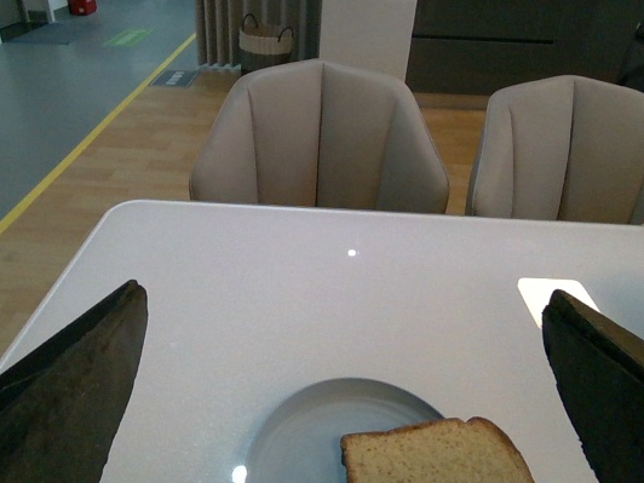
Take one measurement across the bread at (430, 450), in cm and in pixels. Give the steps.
Physical span ≈ 14.1 cm
Edge pixels: (341, 450), (516, 450)
Apparent span = 516 − 341 = 175 px
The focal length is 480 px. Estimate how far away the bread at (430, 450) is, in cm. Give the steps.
Distance = focal length × physical span / apparent span = 480 × 14.1 / 175 = 38.7 cm
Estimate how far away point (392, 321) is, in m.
0.591
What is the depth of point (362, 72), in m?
0.885
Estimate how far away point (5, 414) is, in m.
0.063
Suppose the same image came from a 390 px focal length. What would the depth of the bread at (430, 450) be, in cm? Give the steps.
Distance = focal length × physical span / apparent span = 390 × 14.1 / 175 = 31.4 cm
